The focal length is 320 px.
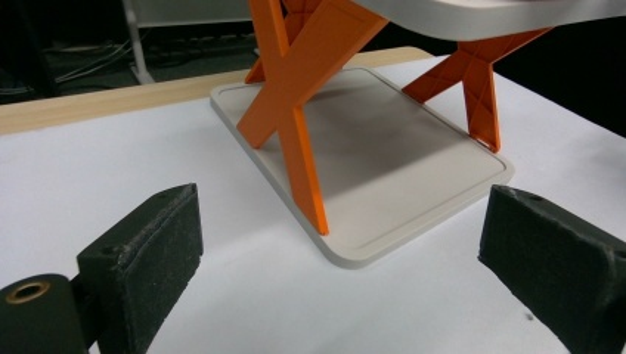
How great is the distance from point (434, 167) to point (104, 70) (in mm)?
1901

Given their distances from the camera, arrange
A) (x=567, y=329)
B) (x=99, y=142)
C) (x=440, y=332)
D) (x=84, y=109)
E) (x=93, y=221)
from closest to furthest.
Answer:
(x=567, y=329), (x=440, y=332), (x=93, y=221), (x=99, y=142), (x=84, y=109)

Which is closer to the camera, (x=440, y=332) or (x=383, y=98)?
(x=440, y=332)

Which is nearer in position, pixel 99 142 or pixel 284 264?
pixel 284 264

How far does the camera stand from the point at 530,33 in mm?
284

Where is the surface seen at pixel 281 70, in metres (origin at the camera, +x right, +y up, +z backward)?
(-0.020, 0.069, -0.208)

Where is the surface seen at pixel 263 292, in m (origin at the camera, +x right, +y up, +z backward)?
(-0.031, -0.075, -0.205)

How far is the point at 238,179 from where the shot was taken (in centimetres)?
27.6

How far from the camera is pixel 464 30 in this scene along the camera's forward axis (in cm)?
11.7

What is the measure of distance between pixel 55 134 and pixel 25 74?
4.334 ft

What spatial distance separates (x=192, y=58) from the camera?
192.6 cm

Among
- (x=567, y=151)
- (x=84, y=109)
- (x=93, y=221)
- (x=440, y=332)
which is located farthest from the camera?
(x=567, y=151)

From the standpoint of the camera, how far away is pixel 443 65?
0.364m

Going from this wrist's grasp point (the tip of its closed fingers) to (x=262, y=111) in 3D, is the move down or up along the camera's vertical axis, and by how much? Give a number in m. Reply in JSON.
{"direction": "up", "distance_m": 0.057}

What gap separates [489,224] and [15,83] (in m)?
1.946

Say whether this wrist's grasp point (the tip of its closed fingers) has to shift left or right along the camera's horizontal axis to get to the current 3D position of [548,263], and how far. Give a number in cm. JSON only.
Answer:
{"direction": "right", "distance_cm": 4.3}

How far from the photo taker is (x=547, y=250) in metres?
0.072

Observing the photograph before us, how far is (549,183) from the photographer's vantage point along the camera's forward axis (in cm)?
33.7

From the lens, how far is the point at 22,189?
23.4 centimetres

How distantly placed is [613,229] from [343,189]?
0.262 meters

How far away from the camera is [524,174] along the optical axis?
342 mm

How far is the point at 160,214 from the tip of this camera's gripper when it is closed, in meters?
0.060

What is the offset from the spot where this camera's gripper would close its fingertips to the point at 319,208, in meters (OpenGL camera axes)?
(-0.005, -0.016, -0.113)

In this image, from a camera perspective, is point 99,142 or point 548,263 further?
point 99,142

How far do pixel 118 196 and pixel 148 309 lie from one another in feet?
0.688

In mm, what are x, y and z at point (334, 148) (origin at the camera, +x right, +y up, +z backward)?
(22, 27, -311)

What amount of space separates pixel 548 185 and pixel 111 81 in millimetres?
1850
